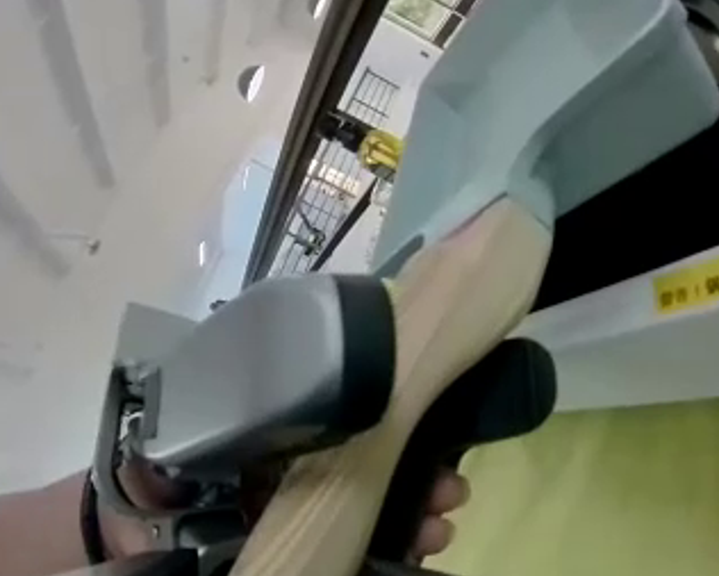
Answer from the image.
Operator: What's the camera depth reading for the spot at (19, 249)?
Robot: Roughly 2.72 metres
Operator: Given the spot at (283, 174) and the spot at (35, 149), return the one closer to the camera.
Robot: The spot at (283, 174)
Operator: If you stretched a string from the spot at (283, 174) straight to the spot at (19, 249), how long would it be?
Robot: Roughly 3.93 metres
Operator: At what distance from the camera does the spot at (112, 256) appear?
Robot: Roughly 4.10 metres
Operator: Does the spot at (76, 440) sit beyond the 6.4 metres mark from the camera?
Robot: No
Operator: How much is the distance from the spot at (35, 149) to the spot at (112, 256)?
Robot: Roughly 1.82 metres
